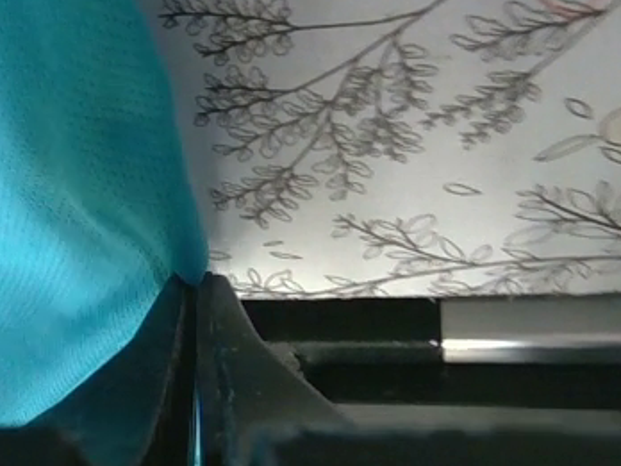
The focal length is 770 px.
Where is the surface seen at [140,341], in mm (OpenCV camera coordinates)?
(-23, 15, 103)

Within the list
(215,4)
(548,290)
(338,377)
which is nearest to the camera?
(215,4)

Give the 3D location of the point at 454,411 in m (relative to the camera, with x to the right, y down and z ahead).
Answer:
(0.031, 0.039, 0.178)

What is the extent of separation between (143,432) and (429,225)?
0.081m

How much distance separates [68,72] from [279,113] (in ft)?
0.110

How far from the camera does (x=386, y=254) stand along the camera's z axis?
15.1 cm

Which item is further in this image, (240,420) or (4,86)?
(4,86)

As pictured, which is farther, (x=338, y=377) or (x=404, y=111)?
(x=338, y=377)

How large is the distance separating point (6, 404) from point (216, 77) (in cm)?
12.7

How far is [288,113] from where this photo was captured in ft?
0.403

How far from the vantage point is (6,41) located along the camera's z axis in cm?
10.8

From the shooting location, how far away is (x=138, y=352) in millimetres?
100

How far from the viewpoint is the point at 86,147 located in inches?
4.85

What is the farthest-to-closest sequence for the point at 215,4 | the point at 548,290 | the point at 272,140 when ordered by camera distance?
the point at 548,290 → the point at 272,140 → the point at 215,4

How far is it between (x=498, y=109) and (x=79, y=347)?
0.103m

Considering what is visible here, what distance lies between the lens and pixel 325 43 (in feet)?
0.365

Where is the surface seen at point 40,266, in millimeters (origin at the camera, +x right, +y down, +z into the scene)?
(-54, 7, 150)

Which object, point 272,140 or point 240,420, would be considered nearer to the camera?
point 240,420

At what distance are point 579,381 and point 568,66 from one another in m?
0.086

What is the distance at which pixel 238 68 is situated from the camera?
11.6 centimetres

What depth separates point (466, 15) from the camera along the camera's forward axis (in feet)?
0.349

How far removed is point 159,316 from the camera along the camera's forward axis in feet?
0.378

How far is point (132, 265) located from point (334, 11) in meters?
0.065
